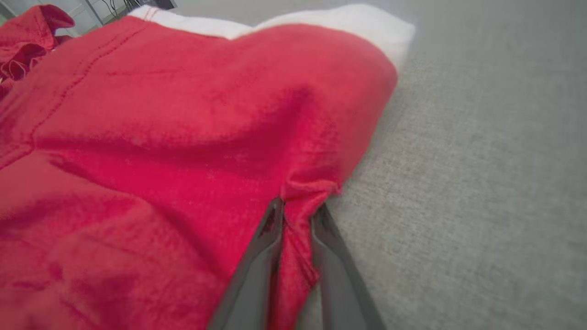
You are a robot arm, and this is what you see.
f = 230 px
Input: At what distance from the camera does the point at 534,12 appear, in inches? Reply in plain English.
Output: The z-distance from the camera to the point at 534,12 is 4.8 inches.
